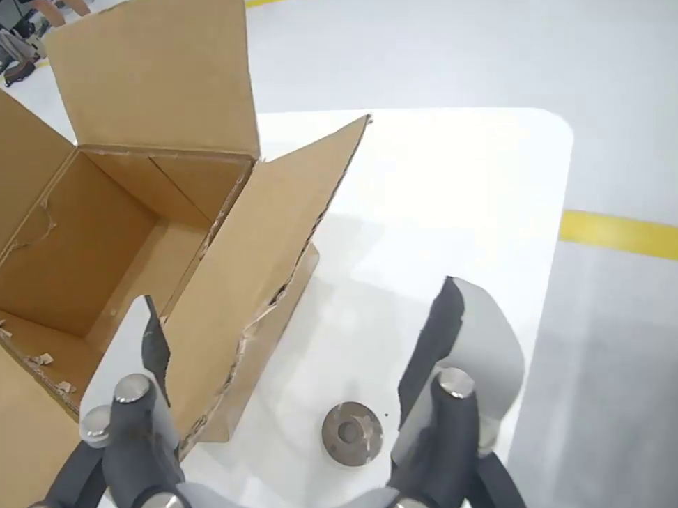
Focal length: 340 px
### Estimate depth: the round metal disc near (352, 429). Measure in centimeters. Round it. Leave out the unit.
30

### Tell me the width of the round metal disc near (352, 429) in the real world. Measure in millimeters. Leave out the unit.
55

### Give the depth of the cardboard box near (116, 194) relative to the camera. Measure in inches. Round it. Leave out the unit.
18

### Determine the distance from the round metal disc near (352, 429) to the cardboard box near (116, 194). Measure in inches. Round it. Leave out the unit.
17

